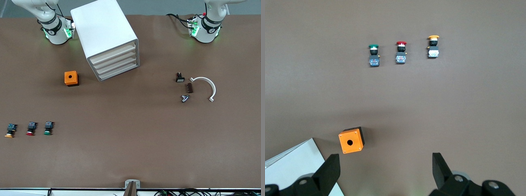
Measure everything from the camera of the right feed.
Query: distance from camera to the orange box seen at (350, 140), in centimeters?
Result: 60.4 centimeters
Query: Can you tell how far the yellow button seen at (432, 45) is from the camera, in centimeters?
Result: 58.4 centimeters
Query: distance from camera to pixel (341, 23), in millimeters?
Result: 604 millimeters
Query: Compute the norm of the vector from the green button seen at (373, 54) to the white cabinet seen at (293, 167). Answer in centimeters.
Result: 46.5 centimeters
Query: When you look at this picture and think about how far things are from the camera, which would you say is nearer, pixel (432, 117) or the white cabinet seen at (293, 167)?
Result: the white cabinet seen at (293, 167)
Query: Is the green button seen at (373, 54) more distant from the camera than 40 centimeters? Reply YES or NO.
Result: YES
